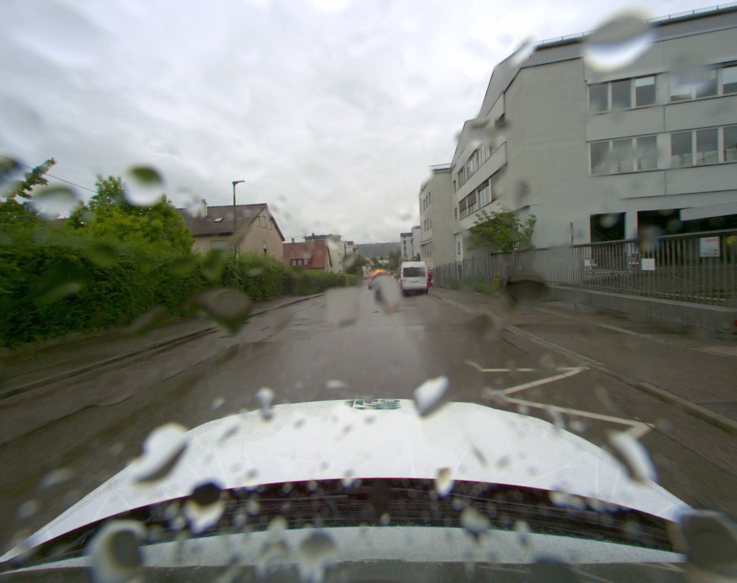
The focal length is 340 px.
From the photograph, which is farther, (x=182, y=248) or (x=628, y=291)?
(x=182, y=248)

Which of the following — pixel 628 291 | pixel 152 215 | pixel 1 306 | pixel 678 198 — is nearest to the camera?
pixel 1 306

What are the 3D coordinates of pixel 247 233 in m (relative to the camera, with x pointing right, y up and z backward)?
(-10.36, 4.96, -29.03)

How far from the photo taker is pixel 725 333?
23.6 ft

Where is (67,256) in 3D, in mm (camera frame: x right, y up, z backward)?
(-6823, 799, -7710)

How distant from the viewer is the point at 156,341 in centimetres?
874

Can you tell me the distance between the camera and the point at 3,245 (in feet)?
21.4

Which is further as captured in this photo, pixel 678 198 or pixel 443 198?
pixel 443 198

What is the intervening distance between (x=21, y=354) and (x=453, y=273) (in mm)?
24710

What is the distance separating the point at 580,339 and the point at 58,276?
37.3 ft

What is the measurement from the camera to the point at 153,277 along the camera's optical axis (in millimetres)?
10743

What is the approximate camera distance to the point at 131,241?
10483mm

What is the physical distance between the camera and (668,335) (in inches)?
293

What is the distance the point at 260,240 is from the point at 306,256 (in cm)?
3542

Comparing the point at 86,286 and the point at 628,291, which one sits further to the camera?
the point at 628,291

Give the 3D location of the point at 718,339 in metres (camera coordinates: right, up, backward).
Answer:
(6.70, -0.89, -6.69)

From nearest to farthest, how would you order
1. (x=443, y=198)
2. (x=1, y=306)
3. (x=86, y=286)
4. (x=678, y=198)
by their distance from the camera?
(x=1, y=306), (x=86, y=286), (x=678, y=198), (x=443, y=198)

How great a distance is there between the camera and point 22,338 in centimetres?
718

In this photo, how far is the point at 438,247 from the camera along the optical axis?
4475 cm

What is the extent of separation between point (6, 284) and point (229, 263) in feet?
31.3

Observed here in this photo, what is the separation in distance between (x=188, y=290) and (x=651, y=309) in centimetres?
1444

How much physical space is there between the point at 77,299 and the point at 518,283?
55.9 ft

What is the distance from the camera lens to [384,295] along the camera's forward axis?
76.4 ft
